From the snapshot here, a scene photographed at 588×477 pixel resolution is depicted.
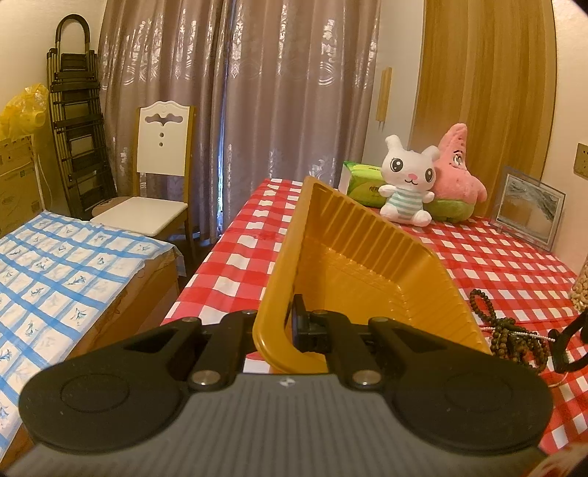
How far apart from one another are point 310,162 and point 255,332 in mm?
1479

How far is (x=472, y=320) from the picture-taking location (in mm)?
209

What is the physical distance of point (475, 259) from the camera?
44.5 cm

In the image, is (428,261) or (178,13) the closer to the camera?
(428,261)

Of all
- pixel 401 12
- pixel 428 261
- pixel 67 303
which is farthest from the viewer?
pixel 401 12

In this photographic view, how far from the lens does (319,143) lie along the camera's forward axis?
4.786 feet

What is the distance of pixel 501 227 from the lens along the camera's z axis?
1.901ft

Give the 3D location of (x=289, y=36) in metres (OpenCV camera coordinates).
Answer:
(0.013, -1.069, 1.215)

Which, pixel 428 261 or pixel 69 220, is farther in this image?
pixel 69 220

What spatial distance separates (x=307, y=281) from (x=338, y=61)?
138.5cm

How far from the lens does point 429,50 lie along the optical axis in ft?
1.676

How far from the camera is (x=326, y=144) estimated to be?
144.9 centimetres

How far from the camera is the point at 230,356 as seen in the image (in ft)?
0.227

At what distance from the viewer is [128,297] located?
2.225ft

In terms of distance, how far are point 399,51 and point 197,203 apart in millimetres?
1387

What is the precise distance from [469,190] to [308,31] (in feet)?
4.126

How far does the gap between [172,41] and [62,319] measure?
161.4 cm

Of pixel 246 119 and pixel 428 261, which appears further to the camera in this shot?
pixel 246 119

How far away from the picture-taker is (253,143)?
4.953 feet

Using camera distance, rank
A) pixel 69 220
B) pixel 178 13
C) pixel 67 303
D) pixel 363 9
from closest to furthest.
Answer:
pixel 67 303, pixel 69 220, pixel 363 9, pixel 178 13

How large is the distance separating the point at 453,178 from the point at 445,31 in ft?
1.327

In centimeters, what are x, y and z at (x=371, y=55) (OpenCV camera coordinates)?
(45.0, -93.8, 118.8)

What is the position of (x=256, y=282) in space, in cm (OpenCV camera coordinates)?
(-3.6, 5.9, 32.1)
